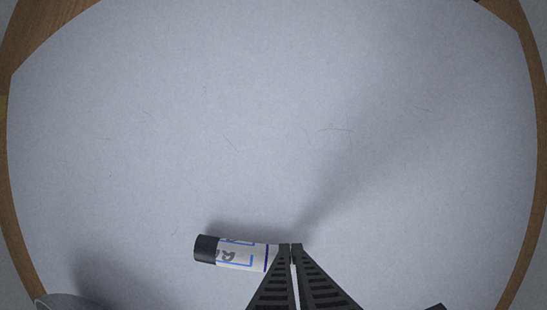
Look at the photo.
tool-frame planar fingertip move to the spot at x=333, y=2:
right: 0.038 m / up: 0.187 m
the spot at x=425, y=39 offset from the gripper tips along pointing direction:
0.022 m
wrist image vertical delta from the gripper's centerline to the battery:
down: 0.003 m
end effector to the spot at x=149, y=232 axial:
0.013 m
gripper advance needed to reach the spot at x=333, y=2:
0.020 m
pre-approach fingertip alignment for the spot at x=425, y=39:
right: 0.132 m / up: 0.170 m
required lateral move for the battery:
left
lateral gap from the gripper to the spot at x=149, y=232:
left: 0.116 m
